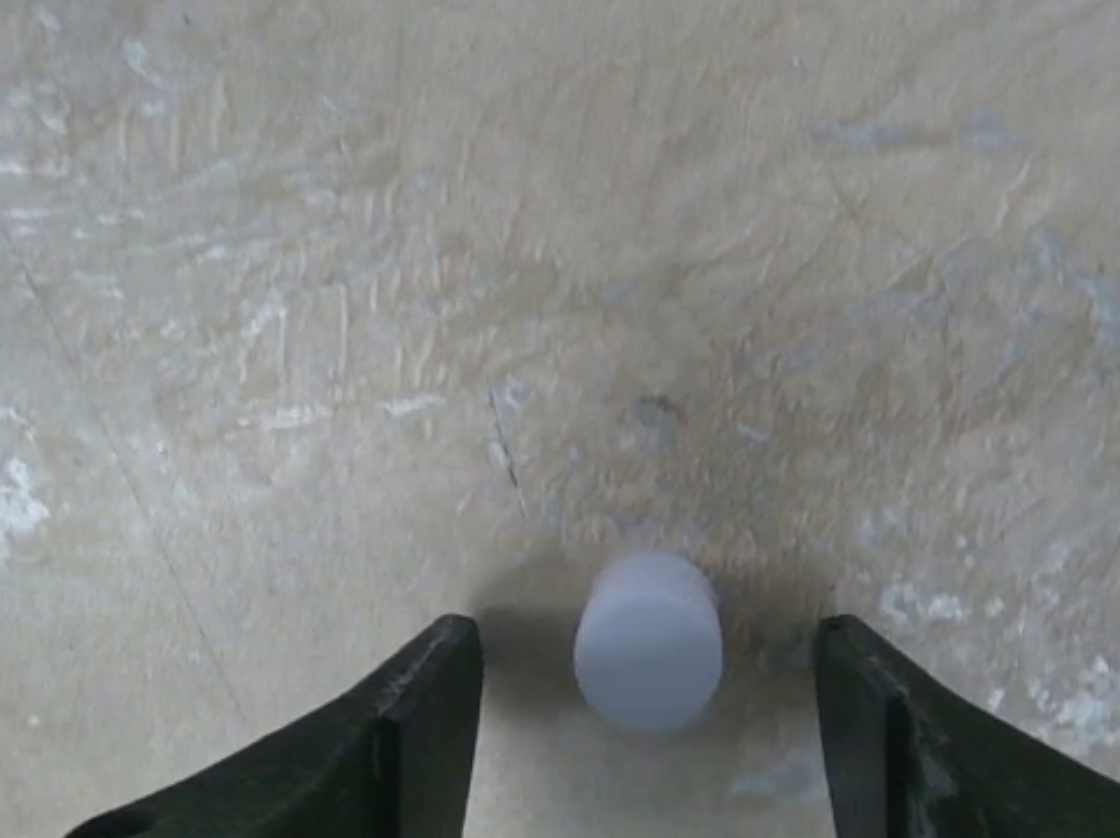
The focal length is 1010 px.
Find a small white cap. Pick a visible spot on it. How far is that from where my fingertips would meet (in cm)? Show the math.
Where the fingertips would meet: pixel (646, 710), depth ≈ 14.8 cm
Small white cap: pixel (648, 643), depth ≈ 13.3 cm
Ahead = object depth − fingertip depth = 13.3 − 14.8 = -1.5 cm
Right of the fingertips ≈ 0.0 cm
Down from the fingertips ≈ -1.1 cm
Total distance = √(ahead² + right² + down²) = √((-1.5)² + 0.0² + (-1.1)²) = 1.9 cm
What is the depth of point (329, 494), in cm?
14.9
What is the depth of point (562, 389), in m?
0.145
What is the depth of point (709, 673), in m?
0.133
